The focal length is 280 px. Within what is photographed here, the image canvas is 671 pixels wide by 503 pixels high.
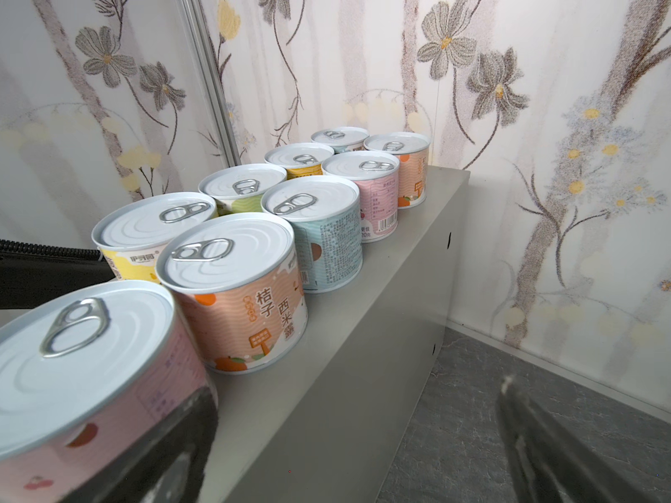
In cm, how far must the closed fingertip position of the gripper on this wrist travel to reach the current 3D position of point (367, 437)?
22.5

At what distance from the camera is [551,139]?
402 millimetres

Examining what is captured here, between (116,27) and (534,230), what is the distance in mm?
905

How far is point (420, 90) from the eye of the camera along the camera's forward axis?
1.595ft

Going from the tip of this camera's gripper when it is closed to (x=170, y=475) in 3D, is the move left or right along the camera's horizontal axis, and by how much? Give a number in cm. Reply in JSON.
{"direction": "left", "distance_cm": 5.2}

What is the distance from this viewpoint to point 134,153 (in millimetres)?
698

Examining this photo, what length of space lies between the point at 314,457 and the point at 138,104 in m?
0.786

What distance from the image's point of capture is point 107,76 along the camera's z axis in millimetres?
622

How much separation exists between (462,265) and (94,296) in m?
0.584

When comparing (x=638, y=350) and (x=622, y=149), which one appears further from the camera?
(x=638, y=350)

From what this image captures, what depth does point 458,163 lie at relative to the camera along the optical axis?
1.647ft

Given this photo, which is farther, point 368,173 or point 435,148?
point 435,148

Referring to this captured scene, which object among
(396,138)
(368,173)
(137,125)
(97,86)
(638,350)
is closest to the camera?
(368,173)

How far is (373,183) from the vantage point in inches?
9.45

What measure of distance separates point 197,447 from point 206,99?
2.864 ft

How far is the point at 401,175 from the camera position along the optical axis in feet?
0.959

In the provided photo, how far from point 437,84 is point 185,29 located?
2.065 ft

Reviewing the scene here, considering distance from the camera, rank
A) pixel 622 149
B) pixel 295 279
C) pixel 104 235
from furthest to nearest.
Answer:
pixel 622 149 > pixel 104 235 > pixel 295 279

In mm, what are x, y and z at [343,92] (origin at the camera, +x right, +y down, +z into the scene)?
(20, -307, 577)

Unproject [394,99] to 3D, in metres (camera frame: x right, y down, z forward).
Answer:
(0.113, -0.269, 0.520)

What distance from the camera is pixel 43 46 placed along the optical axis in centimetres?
54.4

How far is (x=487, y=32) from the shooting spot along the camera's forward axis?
1.288 feet

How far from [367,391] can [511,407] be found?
0.589 feet

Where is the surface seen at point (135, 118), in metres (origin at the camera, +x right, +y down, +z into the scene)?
(-0.455, -0.288, 0.680)

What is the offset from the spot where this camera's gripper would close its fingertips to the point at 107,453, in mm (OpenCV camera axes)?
(-84, 17, 10)

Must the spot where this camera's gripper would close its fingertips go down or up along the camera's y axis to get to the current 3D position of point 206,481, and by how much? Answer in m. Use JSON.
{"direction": "down", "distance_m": 0.048}
